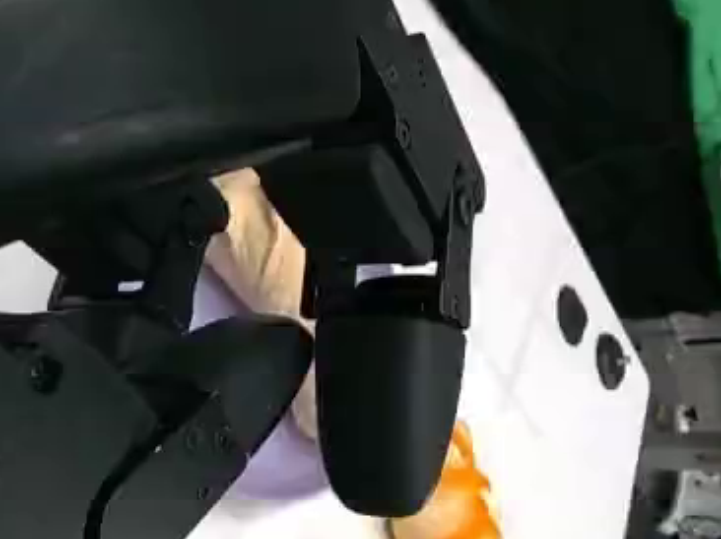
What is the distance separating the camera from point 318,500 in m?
0.427

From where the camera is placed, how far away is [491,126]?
26.19 inches

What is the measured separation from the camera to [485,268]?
61.3 cm

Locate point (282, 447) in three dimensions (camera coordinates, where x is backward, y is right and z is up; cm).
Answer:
(-40.2, -4.1, -9.4)

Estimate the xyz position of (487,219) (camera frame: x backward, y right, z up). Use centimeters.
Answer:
(-62.9, 10.2, 4.0)

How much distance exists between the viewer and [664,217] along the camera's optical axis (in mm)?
980

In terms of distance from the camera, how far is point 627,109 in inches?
35.77

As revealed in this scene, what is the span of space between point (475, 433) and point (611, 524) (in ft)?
0.807

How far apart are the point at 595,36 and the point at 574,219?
0.257 metres

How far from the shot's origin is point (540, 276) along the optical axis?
686mm

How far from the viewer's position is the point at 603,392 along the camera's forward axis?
0.747m

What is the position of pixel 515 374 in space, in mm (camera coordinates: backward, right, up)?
(-621, 124, -86)

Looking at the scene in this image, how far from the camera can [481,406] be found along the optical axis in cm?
57.3

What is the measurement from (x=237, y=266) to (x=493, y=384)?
10.62 inches

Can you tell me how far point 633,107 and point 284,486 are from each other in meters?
0.695

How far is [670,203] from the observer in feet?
3.167

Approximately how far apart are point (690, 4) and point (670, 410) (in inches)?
71.90
